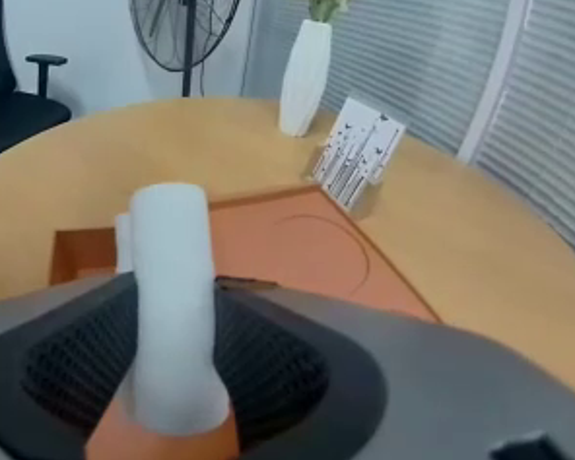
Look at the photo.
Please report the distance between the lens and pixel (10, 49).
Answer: ~839 mm
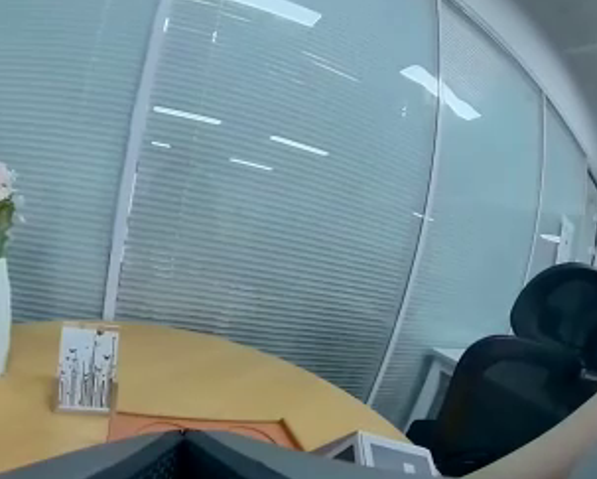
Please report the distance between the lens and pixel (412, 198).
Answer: ~1298 mm
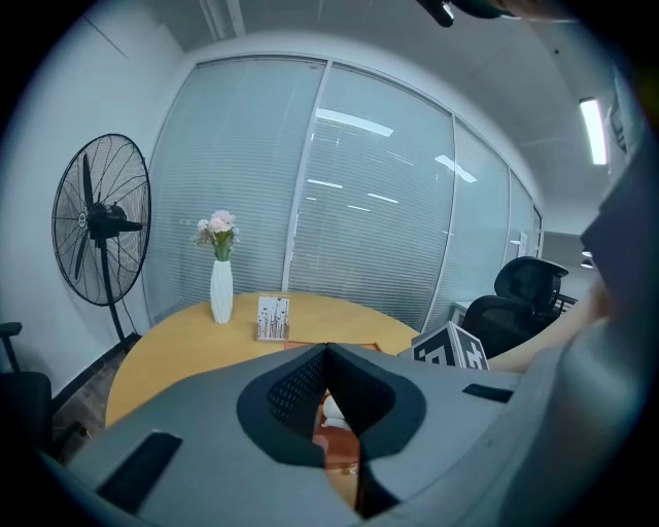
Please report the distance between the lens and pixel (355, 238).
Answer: ~933 mm
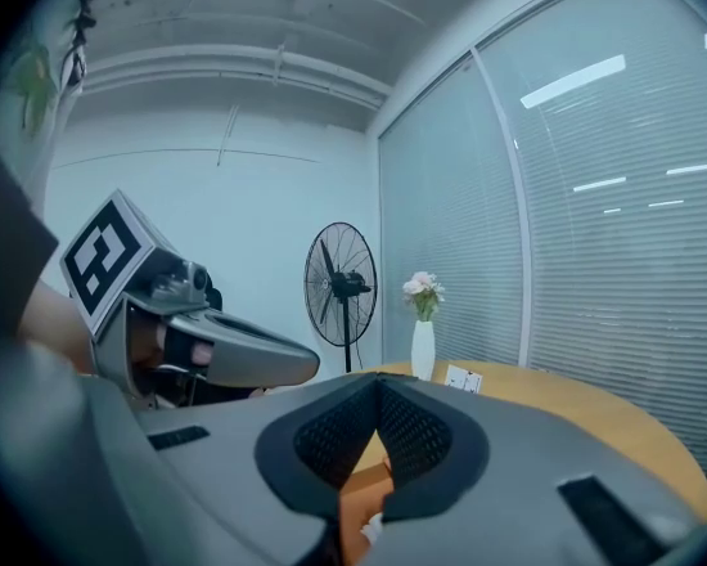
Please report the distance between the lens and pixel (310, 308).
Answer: ~1577 mm
